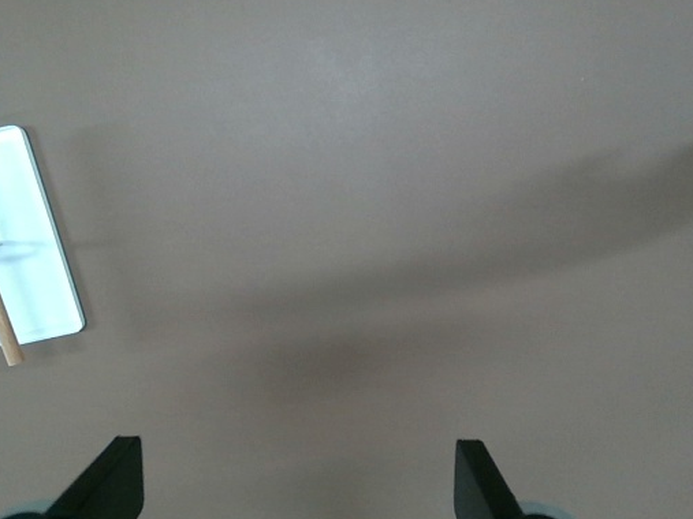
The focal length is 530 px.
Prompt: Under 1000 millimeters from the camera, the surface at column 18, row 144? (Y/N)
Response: Y

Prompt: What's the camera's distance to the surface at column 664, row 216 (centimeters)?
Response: 58.0 centimeters

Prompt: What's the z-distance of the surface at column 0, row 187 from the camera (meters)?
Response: 0.574 meters

